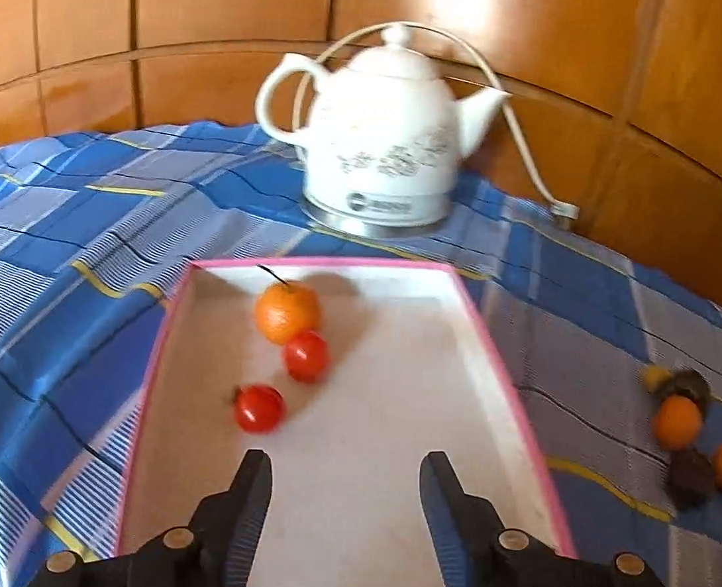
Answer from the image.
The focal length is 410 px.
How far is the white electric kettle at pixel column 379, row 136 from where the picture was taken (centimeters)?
32.3 cm
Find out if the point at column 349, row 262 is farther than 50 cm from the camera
nope
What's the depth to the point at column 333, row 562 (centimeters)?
14.6 cm
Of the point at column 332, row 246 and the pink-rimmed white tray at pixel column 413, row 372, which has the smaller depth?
the pink-rimmed white tray at pixel column 413, row 372
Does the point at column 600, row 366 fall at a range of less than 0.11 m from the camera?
nope
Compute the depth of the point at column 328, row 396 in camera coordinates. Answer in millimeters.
221 mm
